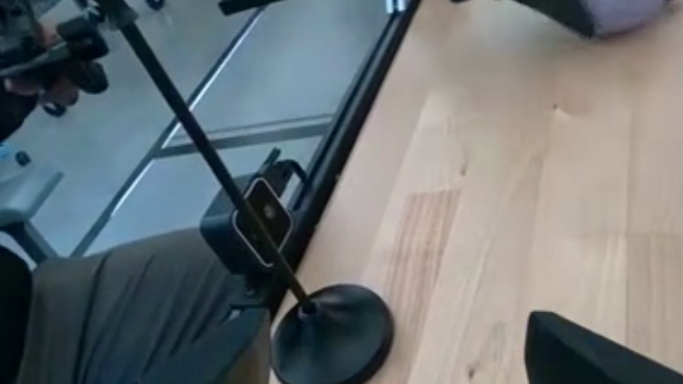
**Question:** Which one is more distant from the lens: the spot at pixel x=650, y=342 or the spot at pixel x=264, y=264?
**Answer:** spot at pixel x=264, y=264

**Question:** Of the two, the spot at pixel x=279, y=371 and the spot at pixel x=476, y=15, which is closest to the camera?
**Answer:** spot at pixel x=279, y=371

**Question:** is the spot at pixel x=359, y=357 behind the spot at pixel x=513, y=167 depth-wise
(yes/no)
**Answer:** no

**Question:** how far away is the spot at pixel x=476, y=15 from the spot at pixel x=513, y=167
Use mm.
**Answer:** 212

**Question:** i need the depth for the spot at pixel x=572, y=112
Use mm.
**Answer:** 380

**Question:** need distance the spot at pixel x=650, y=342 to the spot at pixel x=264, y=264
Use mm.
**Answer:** 207

